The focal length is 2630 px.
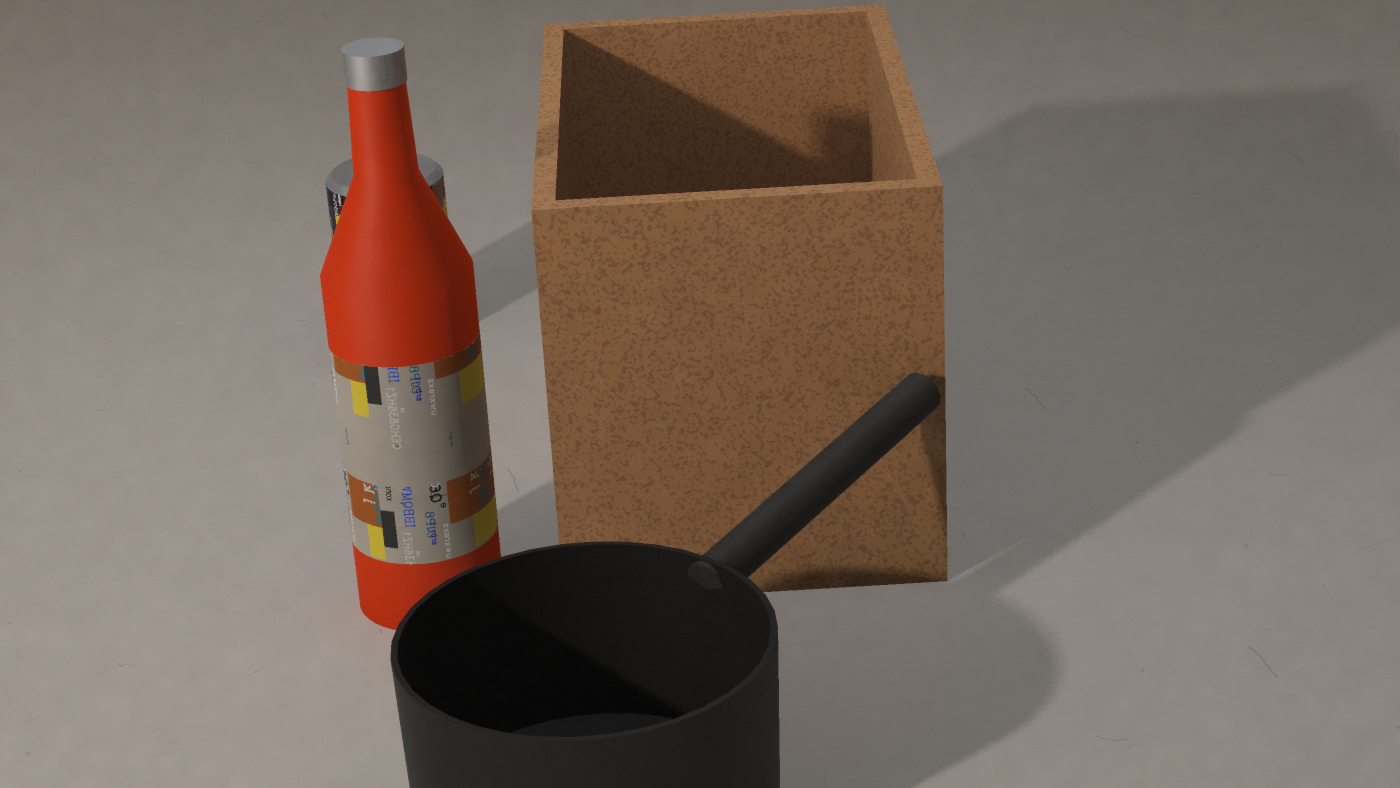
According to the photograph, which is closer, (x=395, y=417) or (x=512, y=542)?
(x=395, y=417)

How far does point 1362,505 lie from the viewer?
1.422 metres

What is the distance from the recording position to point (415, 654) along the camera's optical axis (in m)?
1.183

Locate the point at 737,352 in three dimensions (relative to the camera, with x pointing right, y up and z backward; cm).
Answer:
(1.9, 2.1, -131.1)

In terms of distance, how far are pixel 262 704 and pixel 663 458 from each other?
0.234m

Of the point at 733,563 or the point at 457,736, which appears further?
the point at 733,563

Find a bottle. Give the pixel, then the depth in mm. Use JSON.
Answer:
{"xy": [404, 358], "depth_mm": 1285}

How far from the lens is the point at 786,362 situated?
1.314 meters

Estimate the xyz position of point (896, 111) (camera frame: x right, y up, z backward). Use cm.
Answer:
(10.3, 14.8, -137.8)

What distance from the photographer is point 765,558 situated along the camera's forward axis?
1.227m

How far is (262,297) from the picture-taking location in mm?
1762

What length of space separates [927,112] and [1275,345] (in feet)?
1.602

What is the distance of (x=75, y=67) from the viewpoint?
223.9cm

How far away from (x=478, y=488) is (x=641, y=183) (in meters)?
0.309

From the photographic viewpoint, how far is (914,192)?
4.192ft

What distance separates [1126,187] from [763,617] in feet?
2.564

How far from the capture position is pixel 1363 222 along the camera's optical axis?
5.850ft

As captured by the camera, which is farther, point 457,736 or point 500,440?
point 500,440
